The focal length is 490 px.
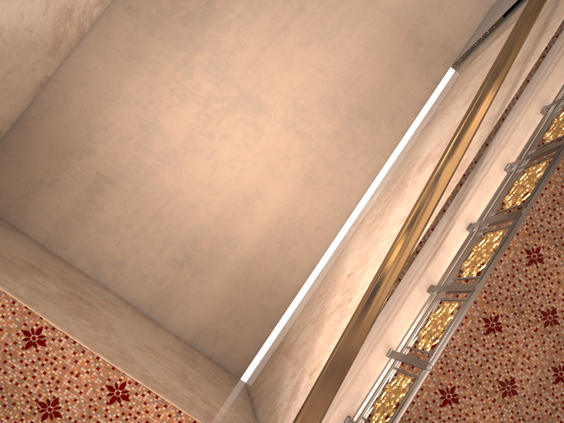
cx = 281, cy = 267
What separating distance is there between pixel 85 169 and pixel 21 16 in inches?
65.4

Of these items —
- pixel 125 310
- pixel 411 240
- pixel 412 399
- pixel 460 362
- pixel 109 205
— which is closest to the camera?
pixel 412 399

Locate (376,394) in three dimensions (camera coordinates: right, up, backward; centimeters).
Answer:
(50, -68, -257)

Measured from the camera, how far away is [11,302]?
109 inches

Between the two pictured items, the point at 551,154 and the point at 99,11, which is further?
the point at 99,11

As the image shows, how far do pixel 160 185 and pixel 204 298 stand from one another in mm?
1456

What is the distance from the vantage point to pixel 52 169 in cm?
571

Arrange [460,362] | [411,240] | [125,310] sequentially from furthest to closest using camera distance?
[125,310], [460,362], [411,240]

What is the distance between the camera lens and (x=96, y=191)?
5755 mm

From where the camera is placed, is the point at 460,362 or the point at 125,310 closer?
the point at 460,362

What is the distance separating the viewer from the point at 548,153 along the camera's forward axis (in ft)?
8.35

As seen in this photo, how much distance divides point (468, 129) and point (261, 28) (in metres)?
4.02

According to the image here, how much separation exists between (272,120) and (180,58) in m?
1.36

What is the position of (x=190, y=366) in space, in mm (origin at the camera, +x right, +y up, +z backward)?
(-836, -906, -4425)

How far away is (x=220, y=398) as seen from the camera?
394 centimetres

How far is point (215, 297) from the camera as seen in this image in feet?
19.2

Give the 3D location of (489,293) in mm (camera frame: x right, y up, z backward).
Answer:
(1341, -172, -3130)

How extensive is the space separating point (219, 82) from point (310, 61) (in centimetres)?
120

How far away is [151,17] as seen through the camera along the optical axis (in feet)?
19.6

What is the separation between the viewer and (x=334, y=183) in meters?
6.13

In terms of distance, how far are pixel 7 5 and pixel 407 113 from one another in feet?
15.0

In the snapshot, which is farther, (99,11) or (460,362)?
(99,11)

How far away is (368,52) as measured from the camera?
20.7 ft
